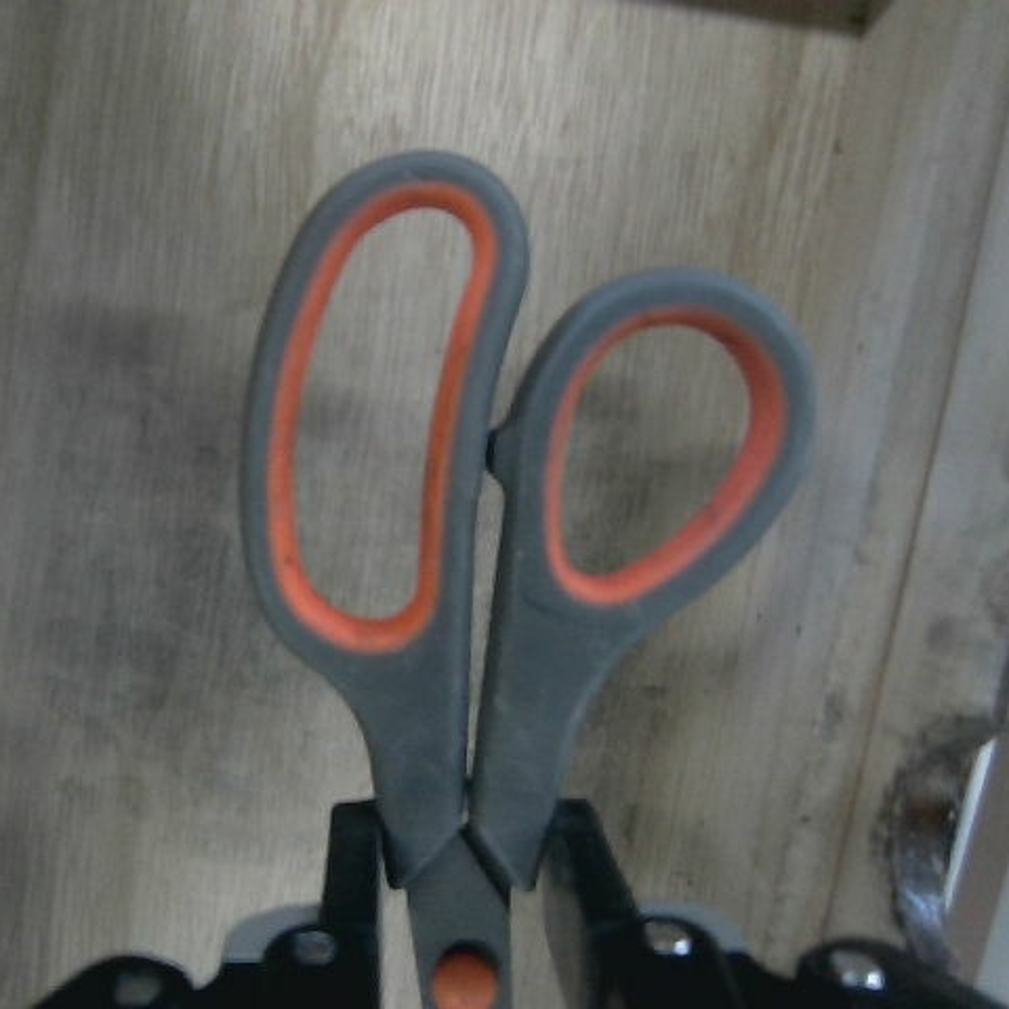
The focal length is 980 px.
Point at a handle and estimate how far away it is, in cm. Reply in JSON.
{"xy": [396, 667], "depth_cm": 13.6}
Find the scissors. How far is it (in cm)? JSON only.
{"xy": [465, 829], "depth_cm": 14.3}
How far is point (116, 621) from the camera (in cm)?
20.1
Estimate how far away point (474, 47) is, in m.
0.186
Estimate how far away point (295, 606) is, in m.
0.138
